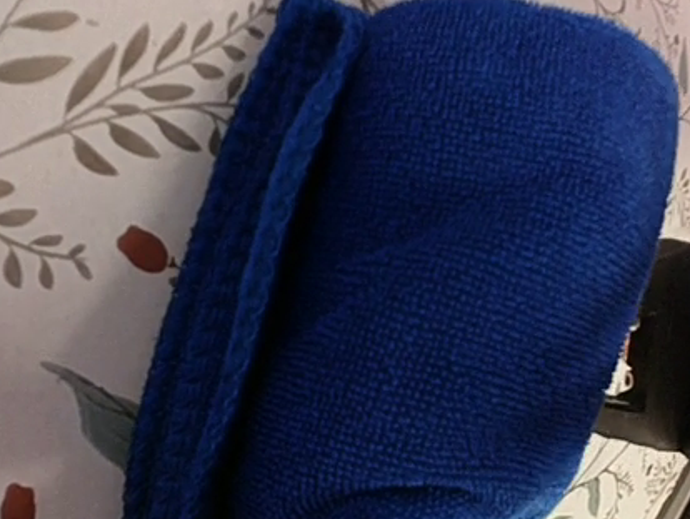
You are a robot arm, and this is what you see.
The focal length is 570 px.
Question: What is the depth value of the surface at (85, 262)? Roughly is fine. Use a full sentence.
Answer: From where the picture was taken, the surface at (85, 262) is about 84 mm away.

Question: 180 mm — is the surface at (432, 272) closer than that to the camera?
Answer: Yes

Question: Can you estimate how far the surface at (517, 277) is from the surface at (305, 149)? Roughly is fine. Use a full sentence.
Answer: The Euclidean distance from the surface at (305, 149) to the surface at (517, 277) measures 39 mm.

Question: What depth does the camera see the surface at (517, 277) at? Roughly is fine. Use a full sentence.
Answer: Looking through the camera, the surface at (517, 277) is about 76 mm away.

